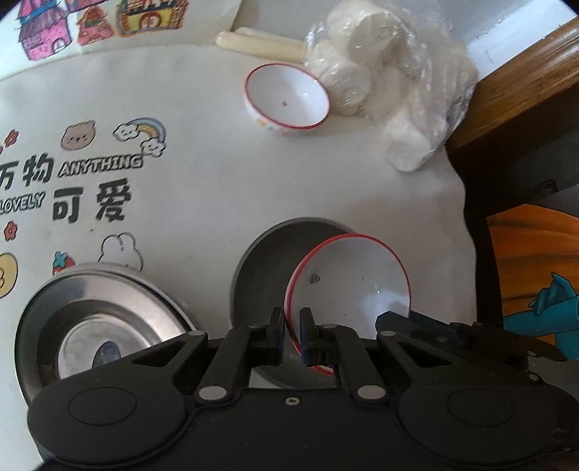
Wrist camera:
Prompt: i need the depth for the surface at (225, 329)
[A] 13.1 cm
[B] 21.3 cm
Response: B

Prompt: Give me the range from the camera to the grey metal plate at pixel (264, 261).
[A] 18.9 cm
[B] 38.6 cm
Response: A

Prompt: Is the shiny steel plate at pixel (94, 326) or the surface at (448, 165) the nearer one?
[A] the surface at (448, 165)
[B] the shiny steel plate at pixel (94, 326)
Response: B

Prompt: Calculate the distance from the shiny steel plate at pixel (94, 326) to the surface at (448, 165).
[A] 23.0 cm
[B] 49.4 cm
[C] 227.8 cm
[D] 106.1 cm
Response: B

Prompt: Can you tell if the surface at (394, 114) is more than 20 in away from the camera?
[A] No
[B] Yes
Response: A

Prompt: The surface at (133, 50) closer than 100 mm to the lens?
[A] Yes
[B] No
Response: B

